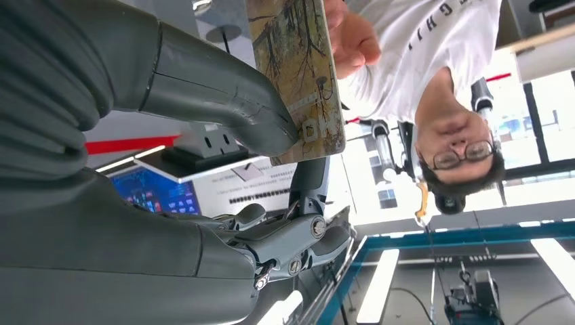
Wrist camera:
Depth to the surface at (418, 89), please.
68.4 cm

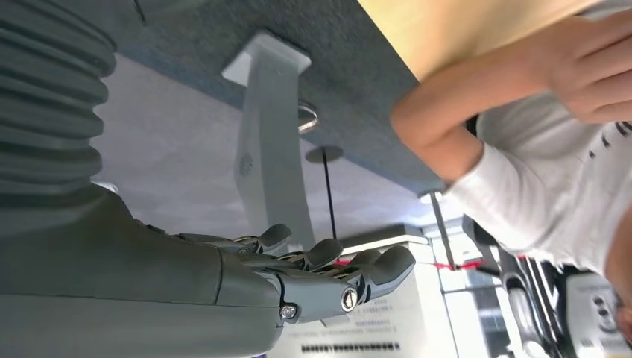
Depth to the surface at (506, 209), please.
48.7 cm

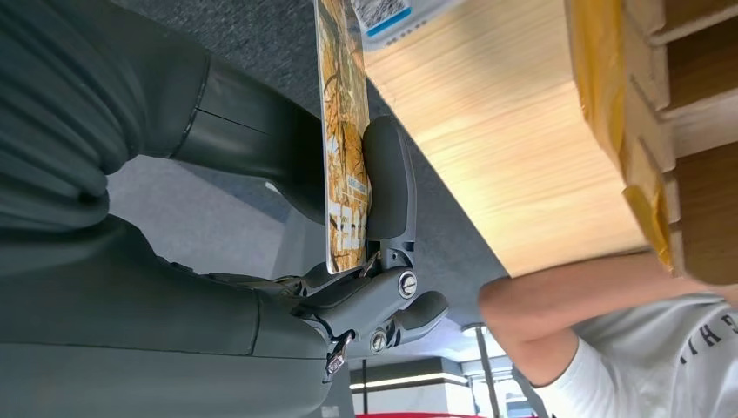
Depth to the surface at (678, 17), please.
10.2 cm

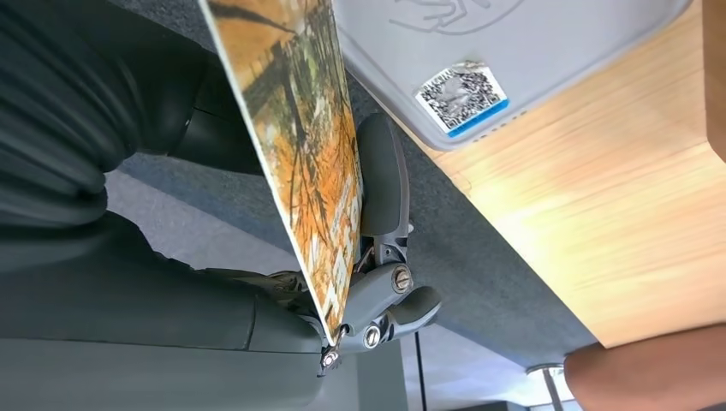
Depth to the surface at (413, 62), please.
10.0 cm

